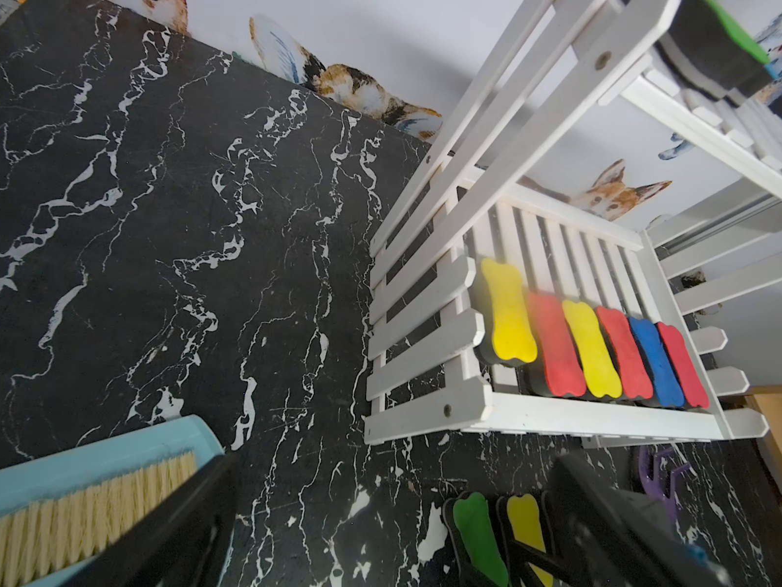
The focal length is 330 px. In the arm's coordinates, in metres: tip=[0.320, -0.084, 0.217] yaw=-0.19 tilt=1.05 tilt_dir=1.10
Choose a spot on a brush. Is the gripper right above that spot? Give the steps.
Brush: at (54, 532)
Where the gripper would land: (283, 481)
Gap right in the picture ≈ -0.127 m
Gap up in the picture ≈ -0.026 m
Picture right, in the arm's axes = (cos(yaw), sin(yaw)) = (cos(-0.19), sin(-0.19)) = (0.982, -0.189)
Picture up, in the arm's axes = (-sin(yaw), cos(yaw)) = (0.189, 0.982)
Move = gap right × picture right + gap up × picture up = -0.127 × (0.982, -0.189) + (-0.026) × (0.189, 0.982) = (-0.130, -0.002) m
Target = tip + move = (0.320, -0.084) + (-0.130, -0.002) = (0.190, -0.086) m
Distance to move = √((-0.130)² + (-0.002)²) = 0.130 m
Lined up (within 0.02 m)? 0.130 ≥ 0.02, so no
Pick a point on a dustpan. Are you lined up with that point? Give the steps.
Dustpan: at (47, 478)
Where the gripper would land: (283, 481)
Gap right in the picture ≈ -0.142 m
Gap up in the picture ≈ 0.001 m
Picture right, in the arm's axes = (cos(yaw), sin(yaw)) = (cos(-0.19), sin(-0.19)) = (0.982, -0.189)
Picture up, in the arm's axes = (-sin(yaw), cos(yaw)) = (0.189, 0.982)
Move = gap right × picture right + gap up × picture up = -0.142 × (0.982, -0.189) + 0.001 × (0.189, 0.982) = (-0.139, 0.028) m
Target = tip + move = (0.320, -0.084) + (-0.139, 0.028) = (0.181, -0.056) m
Distance to move = √((-0.139)² + 0.028²) = 0.142 m
Lined up (within 0.02 m)? 0.142 ≥ 0.02, so no
